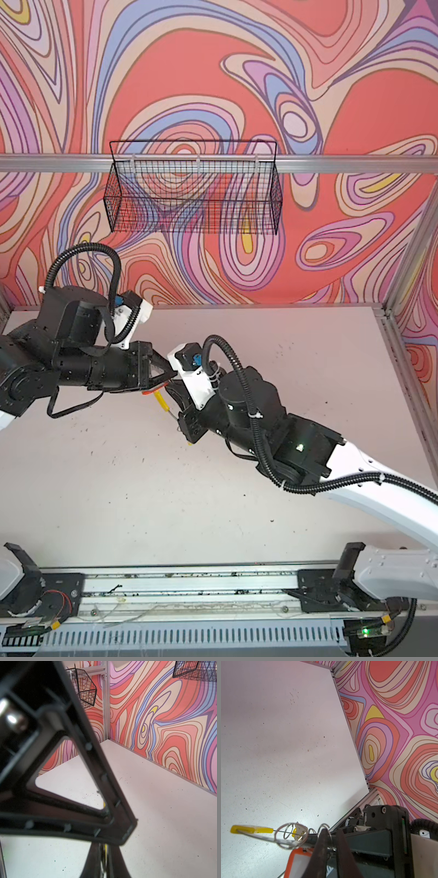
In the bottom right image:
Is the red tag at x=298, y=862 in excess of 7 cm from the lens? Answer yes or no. yes
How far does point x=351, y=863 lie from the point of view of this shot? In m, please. 0.063 m from the camera.
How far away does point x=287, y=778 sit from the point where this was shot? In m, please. 0.440 m.
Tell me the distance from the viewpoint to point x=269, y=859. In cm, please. 37.0 cm or so.
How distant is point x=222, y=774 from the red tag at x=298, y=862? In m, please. approx 0.361 m
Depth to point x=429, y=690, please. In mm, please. Roughly 471 mm.
